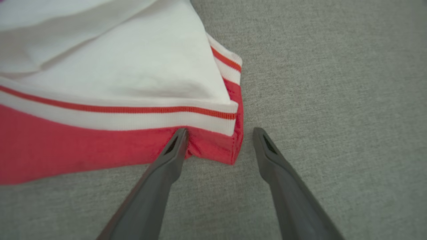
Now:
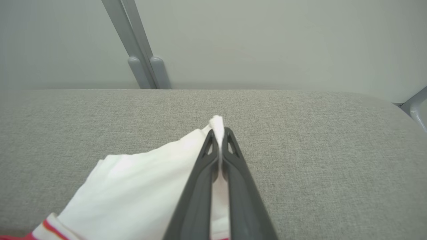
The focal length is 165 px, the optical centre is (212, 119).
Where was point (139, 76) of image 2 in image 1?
out of view
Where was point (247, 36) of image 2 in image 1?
out of view
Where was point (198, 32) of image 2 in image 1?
out of view
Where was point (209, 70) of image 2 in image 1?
out of view
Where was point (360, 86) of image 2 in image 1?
out of view
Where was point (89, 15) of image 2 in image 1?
out of view
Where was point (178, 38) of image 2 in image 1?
out of view
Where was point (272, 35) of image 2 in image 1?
out of view
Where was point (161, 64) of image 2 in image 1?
out of view
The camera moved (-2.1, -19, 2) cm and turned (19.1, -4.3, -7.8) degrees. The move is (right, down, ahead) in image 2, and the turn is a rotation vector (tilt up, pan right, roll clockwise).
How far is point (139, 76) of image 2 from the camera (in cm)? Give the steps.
Match in image 1: out of view, so can't triangulate
Depth by eye: about 54.5 cm
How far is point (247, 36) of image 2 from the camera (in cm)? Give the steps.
Match in image 1: out of view, so can't triangulate
Depth by eye: about 44.0 cm
